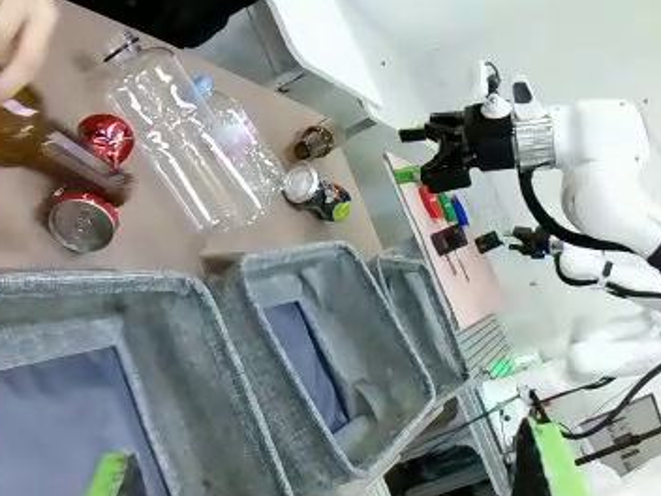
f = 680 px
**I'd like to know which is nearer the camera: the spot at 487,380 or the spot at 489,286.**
spot at 487,380

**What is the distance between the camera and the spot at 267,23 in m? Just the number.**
1.38

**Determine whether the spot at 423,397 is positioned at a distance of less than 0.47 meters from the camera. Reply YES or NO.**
NO.

